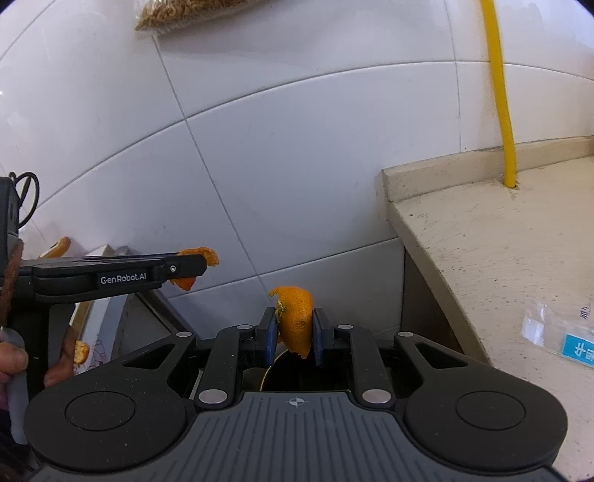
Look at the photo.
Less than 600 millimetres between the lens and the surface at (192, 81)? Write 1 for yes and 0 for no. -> 1
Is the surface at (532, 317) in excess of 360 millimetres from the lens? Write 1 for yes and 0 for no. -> 0
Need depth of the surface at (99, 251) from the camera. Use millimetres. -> Approx. 347 millimetres.
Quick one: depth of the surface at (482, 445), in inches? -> Approx. 1.4 inches.
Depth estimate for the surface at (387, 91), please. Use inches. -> Approx. 10.5 inches.
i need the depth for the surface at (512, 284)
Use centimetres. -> Approx. 20.4 centimetres.
